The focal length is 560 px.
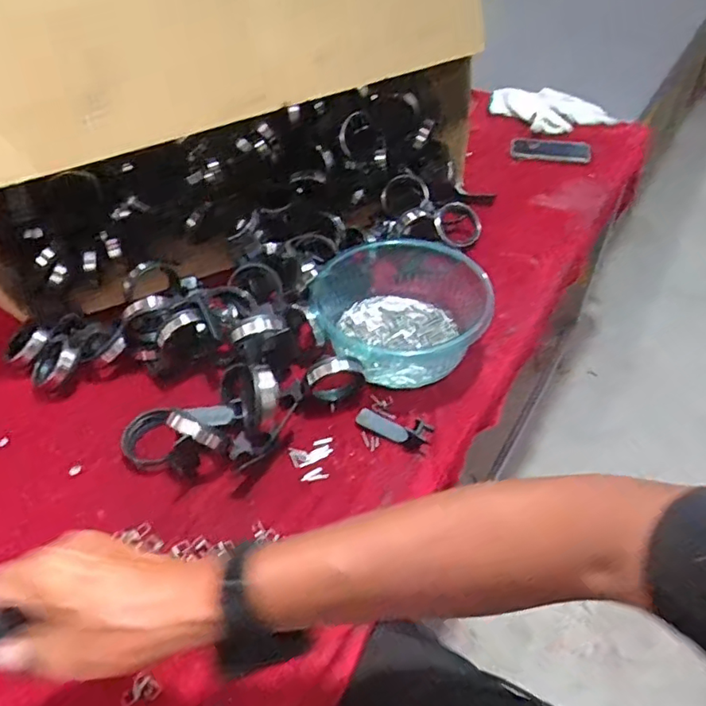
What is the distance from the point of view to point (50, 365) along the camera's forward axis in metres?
0.706

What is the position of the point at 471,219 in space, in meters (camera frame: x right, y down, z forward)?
(0.196, -0.221, 0.933)

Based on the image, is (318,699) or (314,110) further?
(314,110)

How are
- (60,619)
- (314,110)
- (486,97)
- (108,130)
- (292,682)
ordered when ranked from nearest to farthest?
(60,619) → (292,682) → (108,130) → (314,110) → (486,97)

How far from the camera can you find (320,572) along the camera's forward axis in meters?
0.320

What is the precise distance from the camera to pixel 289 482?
0.602 meters

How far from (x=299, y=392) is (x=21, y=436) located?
333 millimetres

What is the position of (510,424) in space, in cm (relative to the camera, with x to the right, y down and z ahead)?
(46.3, 21.0, 165.3)

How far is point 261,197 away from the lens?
3.069ft

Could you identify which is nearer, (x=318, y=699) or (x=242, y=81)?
(x=318, y=699)

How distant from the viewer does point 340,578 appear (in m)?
0.321

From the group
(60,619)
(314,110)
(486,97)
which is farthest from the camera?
(486,97)

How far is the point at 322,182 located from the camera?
0.937 meters

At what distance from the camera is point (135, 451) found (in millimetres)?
624

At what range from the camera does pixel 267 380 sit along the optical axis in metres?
0.565

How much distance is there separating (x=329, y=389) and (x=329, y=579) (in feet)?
1.171

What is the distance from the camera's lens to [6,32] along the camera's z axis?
53.7 centimetres

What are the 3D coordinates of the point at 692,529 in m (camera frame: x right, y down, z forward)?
(0.173, 0.090, 0.286)

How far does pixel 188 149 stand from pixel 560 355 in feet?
5.137

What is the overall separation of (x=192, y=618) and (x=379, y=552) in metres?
0.112

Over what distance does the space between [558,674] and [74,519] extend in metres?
1.051

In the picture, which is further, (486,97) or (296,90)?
(486,97)

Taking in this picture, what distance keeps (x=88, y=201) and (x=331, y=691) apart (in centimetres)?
74.2
